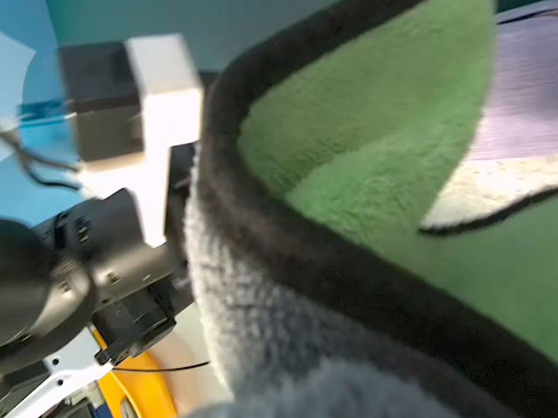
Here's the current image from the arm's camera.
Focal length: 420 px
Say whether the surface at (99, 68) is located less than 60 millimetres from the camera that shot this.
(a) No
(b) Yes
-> a
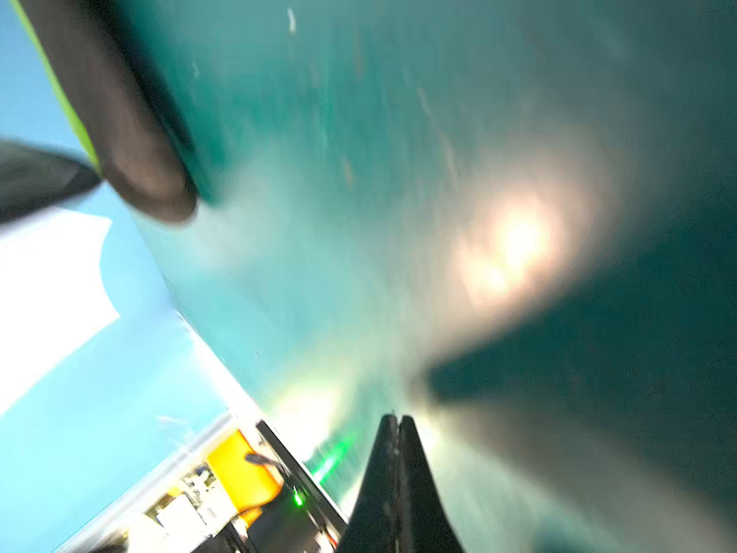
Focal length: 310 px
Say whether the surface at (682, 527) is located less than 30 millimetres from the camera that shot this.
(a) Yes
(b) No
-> b
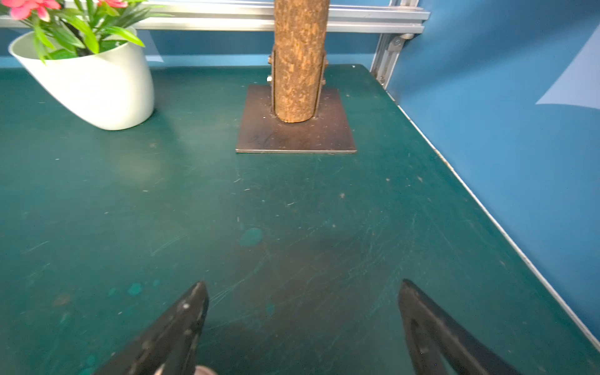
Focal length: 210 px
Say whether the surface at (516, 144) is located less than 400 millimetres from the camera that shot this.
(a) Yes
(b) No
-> a
